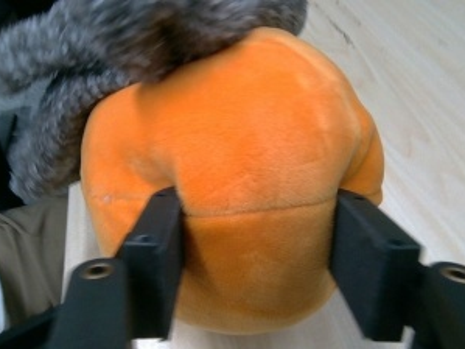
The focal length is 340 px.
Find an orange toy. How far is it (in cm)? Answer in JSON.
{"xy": [248, 131], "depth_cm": 8.4}
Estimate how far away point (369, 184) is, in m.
0.108
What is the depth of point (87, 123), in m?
0.130
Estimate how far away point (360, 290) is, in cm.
7.9
